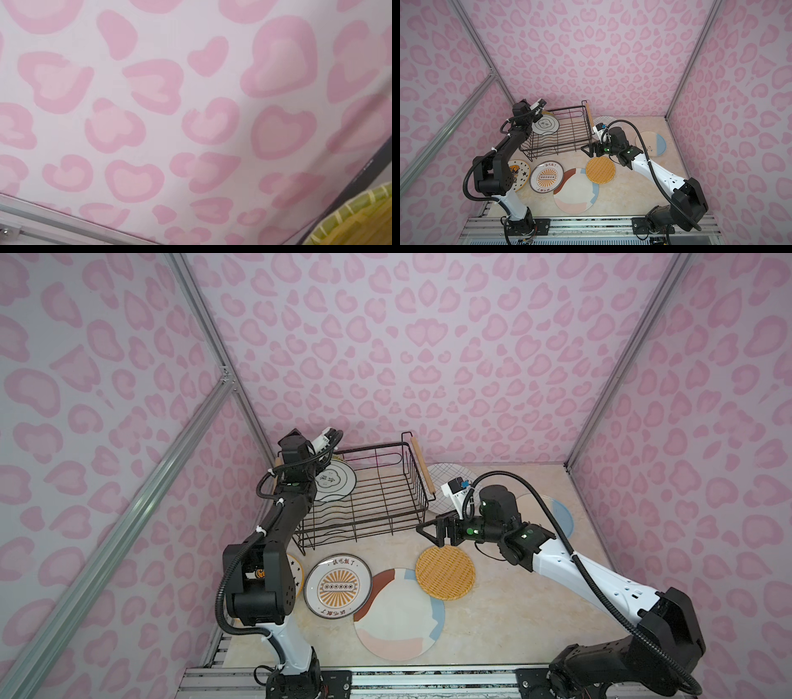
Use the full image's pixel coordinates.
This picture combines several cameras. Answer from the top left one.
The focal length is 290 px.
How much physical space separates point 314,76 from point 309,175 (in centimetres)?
12.6

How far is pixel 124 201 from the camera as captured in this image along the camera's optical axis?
1.159 ft

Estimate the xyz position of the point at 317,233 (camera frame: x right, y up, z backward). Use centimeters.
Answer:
(7.8, -6.8, -18.6)

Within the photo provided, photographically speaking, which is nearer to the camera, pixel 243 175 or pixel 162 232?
pixel 243 175

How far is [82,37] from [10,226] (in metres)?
0.22

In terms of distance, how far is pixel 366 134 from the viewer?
0.34m

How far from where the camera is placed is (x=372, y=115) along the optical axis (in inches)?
12.82

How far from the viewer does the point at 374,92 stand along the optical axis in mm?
312

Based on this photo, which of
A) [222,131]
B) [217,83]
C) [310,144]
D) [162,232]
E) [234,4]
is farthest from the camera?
[162,232]

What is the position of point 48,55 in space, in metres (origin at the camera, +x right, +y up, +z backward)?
(-0.131, 0.054, -0.252)

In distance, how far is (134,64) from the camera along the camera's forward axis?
0.27 metres

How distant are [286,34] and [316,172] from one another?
171 millimetres

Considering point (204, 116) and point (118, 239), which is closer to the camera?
point (204, 116)

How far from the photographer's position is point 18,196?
32.6 cm

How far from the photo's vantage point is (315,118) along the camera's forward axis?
0.32 meters

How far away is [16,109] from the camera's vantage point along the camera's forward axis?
27.2 centimetres

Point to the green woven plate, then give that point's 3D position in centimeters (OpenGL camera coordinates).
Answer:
(369,229), at (11.1, -6.6, -18.9)

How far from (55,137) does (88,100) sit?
5.8cm
